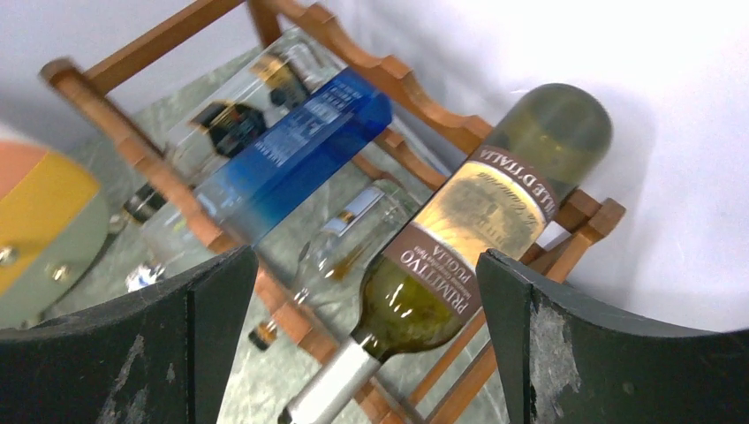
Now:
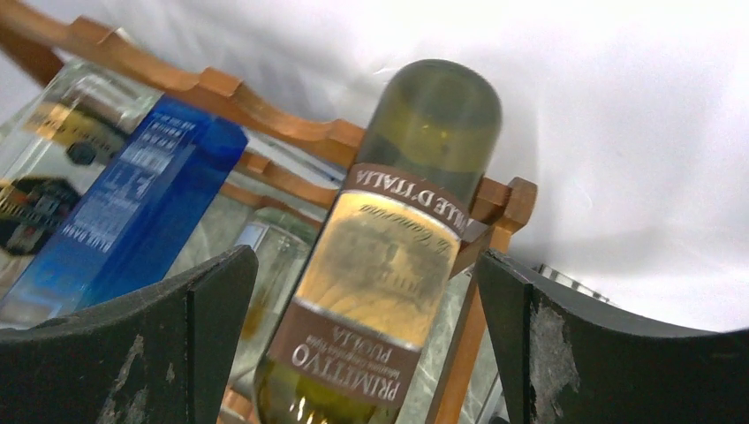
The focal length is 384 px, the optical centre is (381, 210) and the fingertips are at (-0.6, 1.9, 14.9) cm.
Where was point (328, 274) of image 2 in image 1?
[442, 210]
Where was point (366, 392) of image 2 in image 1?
[444, 297]
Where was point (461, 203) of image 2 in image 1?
[555, 194]
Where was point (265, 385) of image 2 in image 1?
[371, 279]
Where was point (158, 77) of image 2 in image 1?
[351, 54]
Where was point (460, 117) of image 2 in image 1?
[573, 134]
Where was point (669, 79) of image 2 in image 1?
out of view
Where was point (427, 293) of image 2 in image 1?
[508, 249]
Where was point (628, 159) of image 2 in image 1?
[731, 219]
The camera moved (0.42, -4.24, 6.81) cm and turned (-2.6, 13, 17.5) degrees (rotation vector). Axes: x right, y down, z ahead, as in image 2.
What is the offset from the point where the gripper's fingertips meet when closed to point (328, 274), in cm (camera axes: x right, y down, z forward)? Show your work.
Same point in image 1: (442, 210)
Lens distortion: small
Corrected for the turn = (442, 210) rotated by (2.6, -13, -17.5) degrees = (350, 188)
Shift in y = 188 - 274 = -86 px
Pixels from centre = 188 - 210 = -22 px
Depth = (focal length × move down - pixels from centre × move ahead) / shift = (384 × (-4.24) - (-22) × 6.81) / (-86) = (-1628.16 - (-149.82)) / (-86) = -1478.34 / (-86) = 17.2 cm
Right of the camera = (x - centre x) × depth / focal length = (328 - 381) × 17.2 / 384 = -2.4 cm
Down from the camera = (y - centre y) × depth / focal length = (274 - 210) × 17.2 / 384 = 2.9 cm
From the fingertips = (right, down, depth) - fingertips = (-2.4, 2.9, 17.2) - (-0.6, 1.9, 14.9) = (-1.8, 1.0, 2.3) cm
Would closing now pinch that exact spot? no
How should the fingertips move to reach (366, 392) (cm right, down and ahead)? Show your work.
Same point in image 1: (444, 297)
Lens distortion: small
Corrected for the turn = (444, 297) rotated by (2.6, -13, -17.5) degrees = (377, 268)
Shift in y = 268 - 392 = -124 px
Pixels from centre = 268 - 210 = 58 px
Depth = (focal length × move down - pixels from centre × move ahead) / shift = (384 × (-4.24) - 58 × 6.81) / (-124) = (-1628.16 - 394.98) / (-124) = -2023.14 / (-124) = 16.3 cm
Right of the camera = (x - centre x) × depth / focal length = (366 - 381) × 16.3 / 384 = -0.6 cm
Down from the camera = (y - centre y) × depth / focal length = (392 - 210) × 16.3 / 384 = 7.7 cm
From the fingertips = (right, down, depth) - fingertips = (-0.6, 7.7, 16.3) - (-0.6, 1.9, 14.9) = (0.0, 5.8, 1.4) cm
Would closing now pinch that exact spot? no
